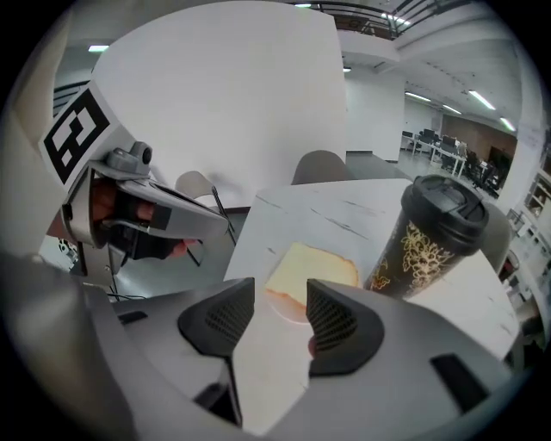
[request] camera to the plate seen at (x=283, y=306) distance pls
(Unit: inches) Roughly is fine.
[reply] Around 7 inches
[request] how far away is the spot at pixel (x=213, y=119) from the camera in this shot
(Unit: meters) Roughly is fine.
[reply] Around 0.98 meters
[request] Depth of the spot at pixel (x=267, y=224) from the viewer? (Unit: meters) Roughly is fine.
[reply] Around 0.36 meters
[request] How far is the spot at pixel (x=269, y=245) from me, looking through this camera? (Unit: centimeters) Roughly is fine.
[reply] Around 30 centimeters
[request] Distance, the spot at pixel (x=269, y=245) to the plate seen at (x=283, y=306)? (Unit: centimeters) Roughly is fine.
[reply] Around 14 centimeters
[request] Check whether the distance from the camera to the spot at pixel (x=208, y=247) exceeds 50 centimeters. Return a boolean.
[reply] True
